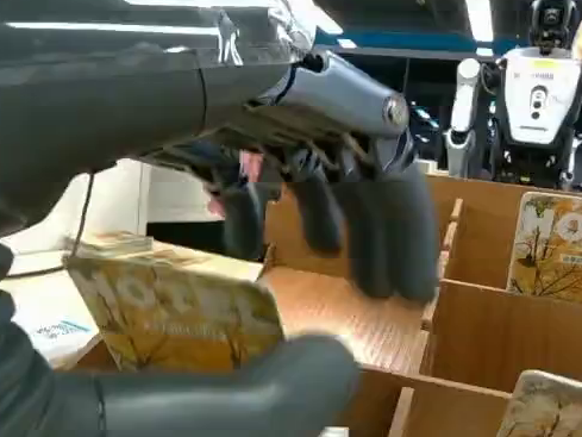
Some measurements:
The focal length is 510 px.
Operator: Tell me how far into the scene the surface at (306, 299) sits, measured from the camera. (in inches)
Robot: The camera is 10.1 inches from the surface at (306, 299).
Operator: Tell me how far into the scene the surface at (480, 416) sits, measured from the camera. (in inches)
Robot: The camera is 5.5 inches from the surface at (480, 416).
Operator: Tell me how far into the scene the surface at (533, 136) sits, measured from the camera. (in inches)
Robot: The camera is 71.9 inches from the surface at (533, 136).
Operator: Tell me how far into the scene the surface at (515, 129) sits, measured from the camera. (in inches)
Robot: The camera is 72.9 inches from the surface at (515, 129).
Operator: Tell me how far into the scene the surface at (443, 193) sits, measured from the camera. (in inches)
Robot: The camera is 10.0 inches from the surface at (443, 193).
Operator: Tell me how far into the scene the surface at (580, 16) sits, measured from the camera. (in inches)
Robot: The camera is 73.2 inches from the surface at (580, 16).
